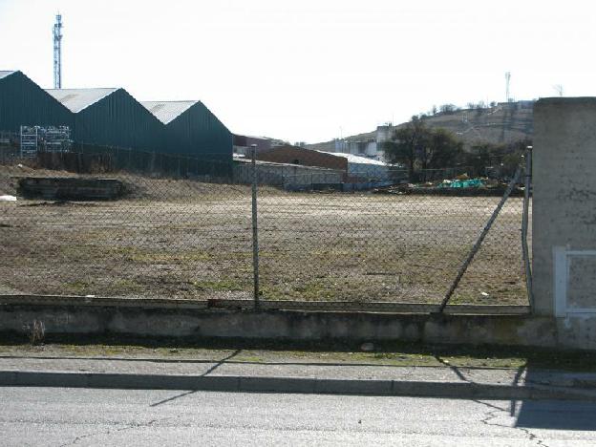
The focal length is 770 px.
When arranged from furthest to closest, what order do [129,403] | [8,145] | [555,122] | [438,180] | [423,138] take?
[423,138] → [438,180] → [8,145] → [555,122] → [129,403]

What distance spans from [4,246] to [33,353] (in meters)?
7.71

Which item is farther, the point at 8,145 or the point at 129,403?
the point at 8,145

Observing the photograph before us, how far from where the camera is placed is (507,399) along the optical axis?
720 centimetres

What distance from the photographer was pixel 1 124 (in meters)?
50.8

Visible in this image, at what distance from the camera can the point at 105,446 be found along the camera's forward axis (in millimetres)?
5667

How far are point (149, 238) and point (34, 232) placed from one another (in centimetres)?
297

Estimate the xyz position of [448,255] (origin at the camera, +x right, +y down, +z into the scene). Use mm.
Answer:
(3045, 648, 15580)

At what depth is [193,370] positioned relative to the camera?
25.4ft

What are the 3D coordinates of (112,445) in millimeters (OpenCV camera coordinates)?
(-1371, 1639, 5679)

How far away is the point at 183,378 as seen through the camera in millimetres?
7484

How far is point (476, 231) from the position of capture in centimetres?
2142

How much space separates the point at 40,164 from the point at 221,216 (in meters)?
24.3

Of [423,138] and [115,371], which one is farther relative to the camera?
[423,138]

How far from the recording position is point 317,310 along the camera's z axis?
29.4 ft

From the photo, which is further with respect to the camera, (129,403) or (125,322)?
(125,322)

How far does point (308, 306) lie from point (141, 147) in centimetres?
5345

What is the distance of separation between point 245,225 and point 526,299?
14178 millimetres

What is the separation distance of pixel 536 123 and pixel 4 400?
6.14 metres

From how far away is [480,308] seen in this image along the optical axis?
8.80 metres

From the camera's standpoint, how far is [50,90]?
61.6 metres

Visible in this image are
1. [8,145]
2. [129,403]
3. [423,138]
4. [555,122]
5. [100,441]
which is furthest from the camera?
[423,138]

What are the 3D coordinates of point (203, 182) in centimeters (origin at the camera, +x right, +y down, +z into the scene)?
(-531, -229, 4347)
